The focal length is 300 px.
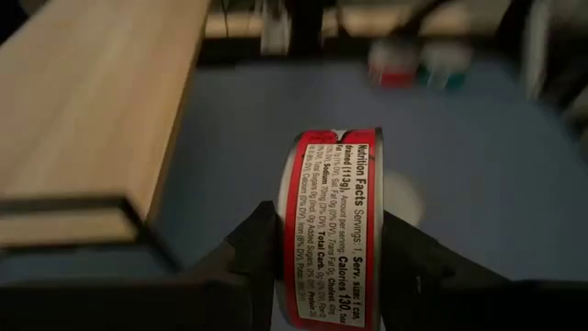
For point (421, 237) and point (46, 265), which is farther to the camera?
point (46, 265)

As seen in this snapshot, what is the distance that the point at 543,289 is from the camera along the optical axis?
0.04 meters

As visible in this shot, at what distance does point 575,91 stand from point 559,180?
226mm

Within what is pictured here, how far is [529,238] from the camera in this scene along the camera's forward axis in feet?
1.10

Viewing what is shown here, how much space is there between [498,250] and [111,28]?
49.8cm

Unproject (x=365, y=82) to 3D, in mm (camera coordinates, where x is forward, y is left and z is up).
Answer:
(518, -121, 150)

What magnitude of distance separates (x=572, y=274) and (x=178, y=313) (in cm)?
41.9

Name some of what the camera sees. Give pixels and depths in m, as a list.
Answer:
- red tin (333, 229): 0.087 m
- light-wood plank (92, 109): 0.244 m

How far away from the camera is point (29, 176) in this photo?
0.20 m

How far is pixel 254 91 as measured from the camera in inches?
19.60

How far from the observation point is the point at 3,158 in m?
0.20

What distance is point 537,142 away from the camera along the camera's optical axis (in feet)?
1.41

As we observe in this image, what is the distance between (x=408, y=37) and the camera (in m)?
0.55

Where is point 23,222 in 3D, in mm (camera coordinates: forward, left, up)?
(175, 162, -32)

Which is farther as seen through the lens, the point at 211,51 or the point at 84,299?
the point at 211,51

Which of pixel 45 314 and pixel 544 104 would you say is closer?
pixel 45 314

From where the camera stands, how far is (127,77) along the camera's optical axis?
0.28 meters

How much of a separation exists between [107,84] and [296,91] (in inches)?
11.52
